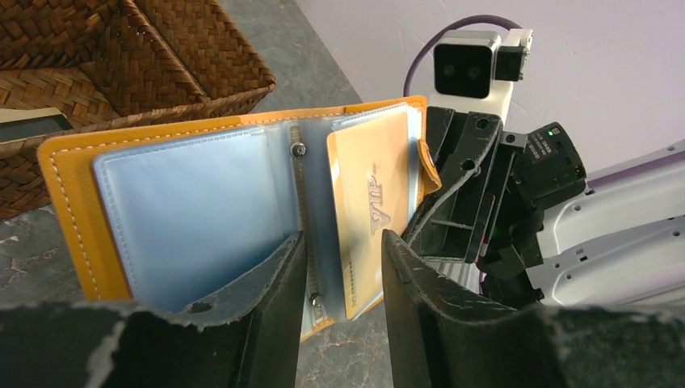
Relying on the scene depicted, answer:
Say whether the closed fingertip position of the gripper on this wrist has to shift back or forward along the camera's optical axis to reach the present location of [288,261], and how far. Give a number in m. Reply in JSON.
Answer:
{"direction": "back", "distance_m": 0.041}

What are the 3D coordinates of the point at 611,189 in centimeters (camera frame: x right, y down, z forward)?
(24.2, -0.5, 31.9)

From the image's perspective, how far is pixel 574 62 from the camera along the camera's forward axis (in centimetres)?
62.2

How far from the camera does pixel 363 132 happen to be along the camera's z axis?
138mm

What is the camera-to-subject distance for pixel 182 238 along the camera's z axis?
107 mm

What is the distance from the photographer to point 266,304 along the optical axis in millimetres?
79

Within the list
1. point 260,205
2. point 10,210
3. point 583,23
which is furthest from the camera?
point 583,23

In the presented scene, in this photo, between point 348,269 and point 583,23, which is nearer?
point 348,269

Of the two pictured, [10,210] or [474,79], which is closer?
[10,210]

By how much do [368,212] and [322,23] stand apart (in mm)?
740

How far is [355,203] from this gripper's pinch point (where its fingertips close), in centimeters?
1.8

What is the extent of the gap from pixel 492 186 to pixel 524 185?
0.237 feet

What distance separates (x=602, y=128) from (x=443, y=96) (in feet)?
1.75

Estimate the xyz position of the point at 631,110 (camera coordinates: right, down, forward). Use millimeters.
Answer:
(499, -149, 610)

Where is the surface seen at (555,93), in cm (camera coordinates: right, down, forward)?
(38.5, -18.9, 64.6)

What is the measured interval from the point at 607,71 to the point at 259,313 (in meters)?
0.75

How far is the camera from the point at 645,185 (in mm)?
311

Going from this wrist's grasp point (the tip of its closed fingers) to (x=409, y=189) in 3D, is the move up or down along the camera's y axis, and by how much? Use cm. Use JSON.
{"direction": "up", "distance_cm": 2.1}

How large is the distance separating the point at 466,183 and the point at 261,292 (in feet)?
0.61

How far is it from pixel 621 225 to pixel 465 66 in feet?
0.76

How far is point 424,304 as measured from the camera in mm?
74

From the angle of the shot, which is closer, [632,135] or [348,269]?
[348,269]

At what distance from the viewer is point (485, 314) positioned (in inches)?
2.60

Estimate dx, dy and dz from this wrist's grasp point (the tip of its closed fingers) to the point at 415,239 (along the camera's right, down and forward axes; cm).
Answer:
(3.7, 0.5, 3.5)

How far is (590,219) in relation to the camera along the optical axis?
328mm

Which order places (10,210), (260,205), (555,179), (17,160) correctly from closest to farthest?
(260,205) < (17,160) < (10,210) < (555,179)

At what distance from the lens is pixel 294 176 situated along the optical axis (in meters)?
0.13
